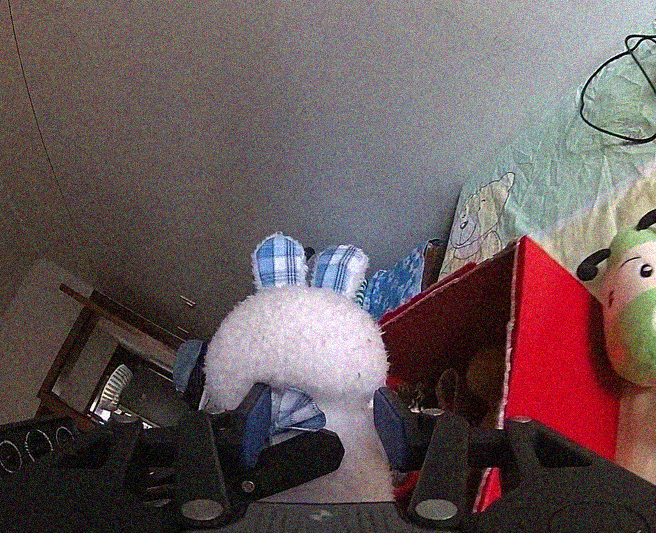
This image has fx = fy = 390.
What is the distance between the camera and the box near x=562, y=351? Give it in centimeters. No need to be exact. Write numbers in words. Twenty-one centimetres.
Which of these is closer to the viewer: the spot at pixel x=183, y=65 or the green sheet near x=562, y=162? The green sheet near x=562, y=162.
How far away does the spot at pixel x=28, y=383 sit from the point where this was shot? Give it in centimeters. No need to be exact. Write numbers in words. Two hundred twenty centimetres.
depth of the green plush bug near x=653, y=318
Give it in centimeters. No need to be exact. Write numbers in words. Seventeen centimetres.
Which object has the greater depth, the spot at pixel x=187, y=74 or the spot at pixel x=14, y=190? The spot at pixel x=14, y=190.
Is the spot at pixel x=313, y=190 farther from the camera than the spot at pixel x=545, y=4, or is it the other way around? The spot at pixel x=313, y=190.
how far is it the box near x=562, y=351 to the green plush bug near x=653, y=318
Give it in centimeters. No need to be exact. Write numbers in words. Six centimetres.
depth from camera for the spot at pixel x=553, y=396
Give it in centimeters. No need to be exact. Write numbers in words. Nineteen centimetres.
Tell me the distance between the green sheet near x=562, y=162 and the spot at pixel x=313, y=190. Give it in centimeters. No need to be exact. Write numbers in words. Sixty centimetres.
